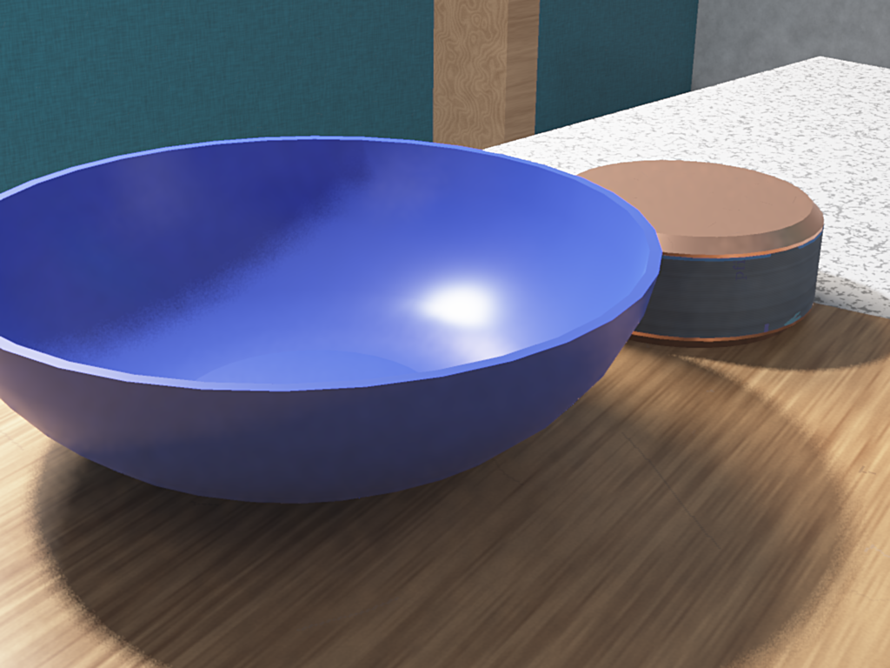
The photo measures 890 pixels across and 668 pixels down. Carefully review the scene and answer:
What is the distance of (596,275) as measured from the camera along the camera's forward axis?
35.9cm

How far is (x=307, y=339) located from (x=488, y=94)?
1842 mm

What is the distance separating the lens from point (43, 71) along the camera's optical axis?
277.2cm

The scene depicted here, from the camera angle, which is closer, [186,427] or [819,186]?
[186,427]

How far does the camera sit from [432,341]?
386 millimetres

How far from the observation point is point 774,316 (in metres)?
0.397

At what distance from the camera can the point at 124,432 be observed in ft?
0.873

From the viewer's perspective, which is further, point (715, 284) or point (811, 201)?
point (811, 201)

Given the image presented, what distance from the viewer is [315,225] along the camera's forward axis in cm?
41.1

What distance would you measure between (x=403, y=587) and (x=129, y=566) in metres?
0.060

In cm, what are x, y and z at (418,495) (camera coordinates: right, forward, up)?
(-0.6, 31.9, -3.8)

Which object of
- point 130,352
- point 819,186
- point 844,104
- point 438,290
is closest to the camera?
point 130,352

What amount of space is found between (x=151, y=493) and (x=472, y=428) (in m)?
0.090

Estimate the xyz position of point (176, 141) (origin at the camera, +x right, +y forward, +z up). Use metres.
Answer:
(-0.613, 3.055, 0.439)

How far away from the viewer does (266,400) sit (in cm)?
25.4

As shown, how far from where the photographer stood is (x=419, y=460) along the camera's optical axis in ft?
0.904

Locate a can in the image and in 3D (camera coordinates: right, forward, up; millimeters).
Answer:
(720,250), at (79, 383, 24)

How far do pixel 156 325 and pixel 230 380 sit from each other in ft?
0.104
